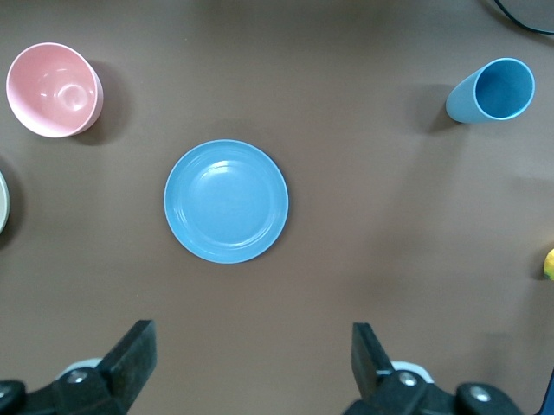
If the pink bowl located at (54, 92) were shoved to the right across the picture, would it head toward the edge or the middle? the middle
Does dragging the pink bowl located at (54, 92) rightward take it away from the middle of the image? no
